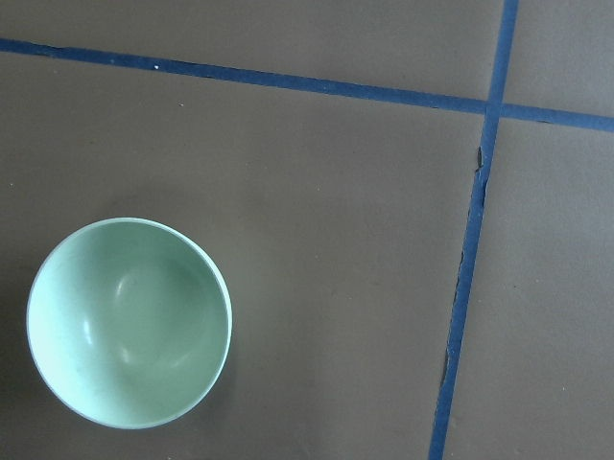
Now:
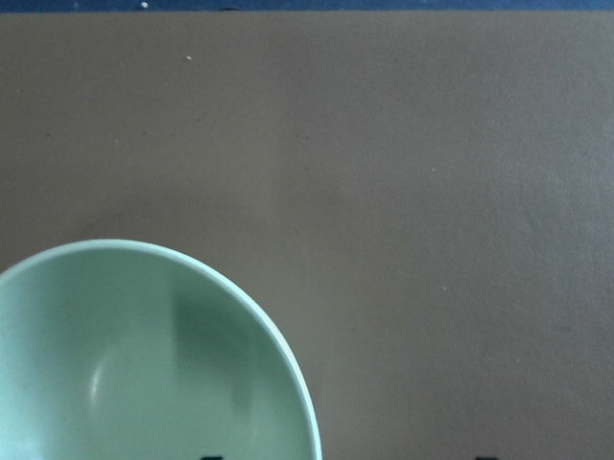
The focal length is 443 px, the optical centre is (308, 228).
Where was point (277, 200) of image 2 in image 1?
[228, 197]
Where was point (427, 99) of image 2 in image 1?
[319, 147]
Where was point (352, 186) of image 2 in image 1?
[272, 194]
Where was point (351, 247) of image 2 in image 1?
[268, 229]
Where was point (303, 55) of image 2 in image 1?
[251, 112]
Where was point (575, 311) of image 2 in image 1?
[384, 275]
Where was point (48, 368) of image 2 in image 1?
[92, 280]
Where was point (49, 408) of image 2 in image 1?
[91, 302]
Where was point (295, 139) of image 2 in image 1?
[241, 162]
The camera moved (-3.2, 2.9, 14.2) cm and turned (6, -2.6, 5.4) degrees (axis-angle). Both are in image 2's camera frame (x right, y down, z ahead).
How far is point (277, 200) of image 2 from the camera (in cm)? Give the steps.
In image 1: (228, 197)
Lens distortion: small
With the camera's turn undone = (228, 197) rotated by (-6, 2.6, -5.4) degrees = (248, 250)
Parallax in y = 250 − 200 = 50 px
Pixels from centre = 250 − 228 = 22 px
Depth = (focal length × move down − pixels from centre × move ahead) / parallax = (443 × 2.9 − 22 × 14.2) / 50 = (1284.7 − 312.4) / 50 = 972.3 / 50 = 19.4 cm
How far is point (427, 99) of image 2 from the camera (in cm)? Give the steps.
In image 1: (319, 147)
Lens distortion: small
With the camera's turn undone = (319, 147) rotated by (-6, 2.6, -5.4) degrees = (333, 192)
Parallax in x = 333 − 427 = -94 px
Pixels from centre = 333 − 308 = 25 px
Depth = (focal length × move right − pixels from centre × move ahead) / parallax = (443 × (-3.2) − 25 × 14.2) / (-94) = (-1417.6 − 355) / (-94) = -1772.6 / (-94) = 18.9 cm
